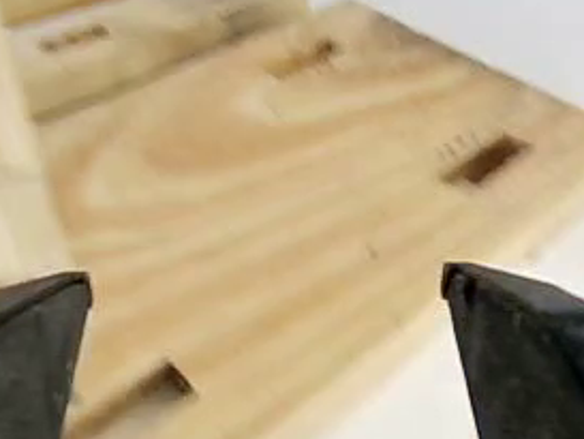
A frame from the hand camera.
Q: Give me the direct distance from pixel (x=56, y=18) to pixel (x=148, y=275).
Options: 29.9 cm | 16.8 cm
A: 16.8 cm
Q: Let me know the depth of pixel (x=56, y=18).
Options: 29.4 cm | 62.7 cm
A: 29.4 cm
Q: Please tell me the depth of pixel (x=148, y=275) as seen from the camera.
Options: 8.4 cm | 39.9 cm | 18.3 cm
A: 18.3 cm
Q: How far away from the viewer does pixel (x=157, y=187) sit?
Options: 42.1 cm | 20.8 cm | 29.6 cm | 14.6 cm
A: 20.8 cm
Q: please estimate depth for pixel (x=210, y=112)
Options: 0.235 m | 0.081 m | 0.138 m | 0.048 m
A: 0.235 m
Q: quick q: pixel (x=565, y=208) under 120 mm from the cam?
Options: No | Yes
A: No
